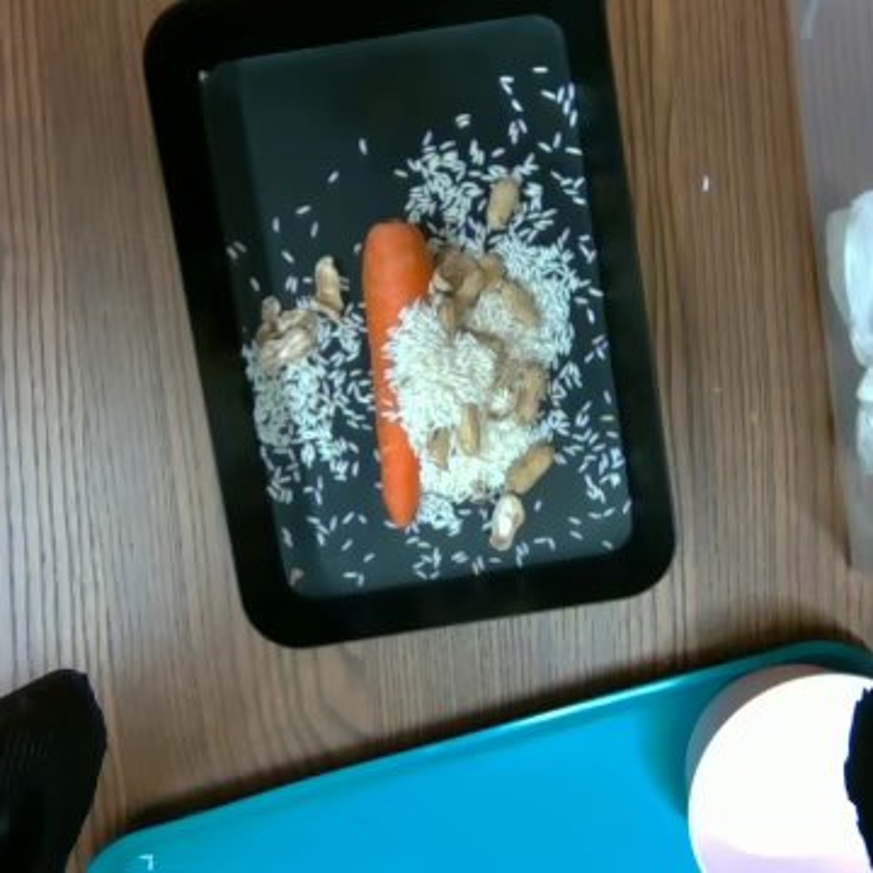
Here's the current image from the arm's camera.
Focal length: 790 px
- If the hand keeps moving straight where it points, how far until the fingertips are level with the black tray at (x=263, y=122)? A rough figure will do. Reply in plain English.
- About 31 cm, forward only.
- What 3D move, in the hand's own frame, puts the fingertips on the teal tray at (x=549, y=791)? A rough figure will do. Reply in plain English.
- Shift 3 cm to the right, 25 cm down and 20 cm forward.
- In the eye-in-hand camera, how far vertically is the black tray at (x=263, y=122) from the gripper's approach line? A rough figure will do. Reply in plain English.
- Around 4 cm up, I think.
